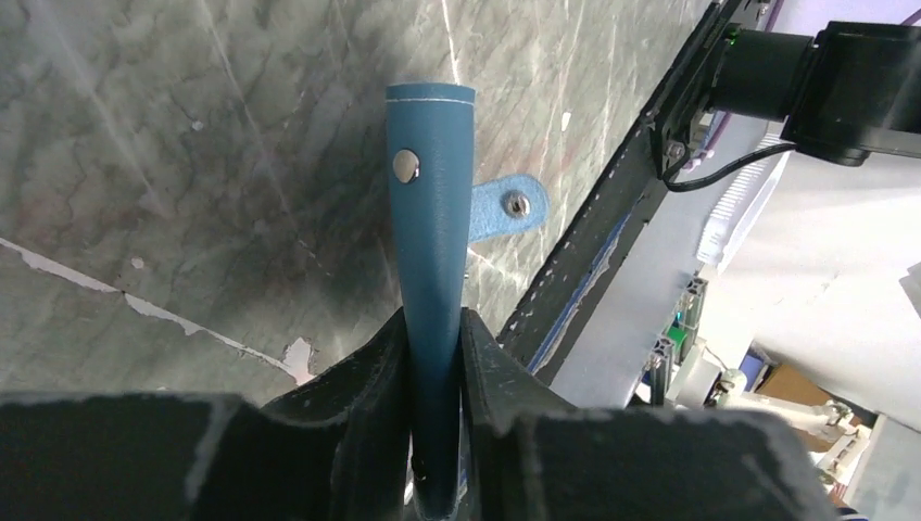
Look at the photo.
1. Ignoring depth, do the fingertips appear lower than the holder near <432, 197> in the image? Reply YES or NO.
YES.
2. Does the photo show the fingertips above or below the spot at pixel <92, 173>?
Below.
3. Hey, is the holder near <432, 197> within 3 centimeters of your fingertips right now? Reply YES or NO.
NO.
